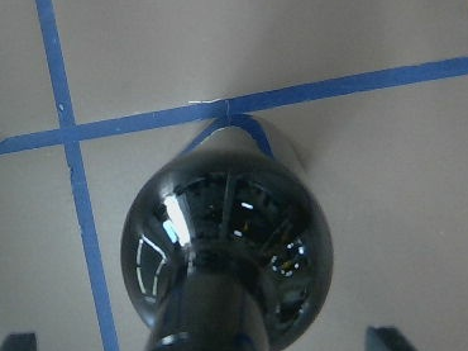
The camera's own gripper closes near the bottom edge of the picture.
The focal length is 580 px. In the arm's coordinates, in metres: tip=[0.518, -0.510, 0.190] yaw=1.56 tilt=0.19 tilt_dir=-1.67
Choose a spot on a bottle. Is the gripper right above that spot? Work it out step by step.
Bottle: at (228, 245)
Where the gripper would land: (237, 204)
Gap right in the picture ~ 0.008 m
Gap up in the picture ~ 0.025 m (measured in the arm's xy plane; from this camera angle, the point appears below the landing spot)
Picture right, in the arm's axes = (cos(yaw), sin(yaw)) = (cos(1.56), sin(1.56)) = (0.011, 1.000)
Picture up, in the arm's axes = (-sin(yaw), cos(yaw)) = (-1.000, 0.011)
Move = gap right * picture right + gap up * picture up = 0.008 * (0.011, 1.000) + 0.025 * (-1.000, 0.011) = (-0.025, 0.008) m
Goal = tip + move = (0.518, -0.510) + (-0.025, 0.008) = (0.493, -0.502) m
Distance to move = sqrt((-0.025)**2 + 0.008**2) = 0.026 m
Lined up (within 0.02 m)? 0.026 >= 0.02, so no
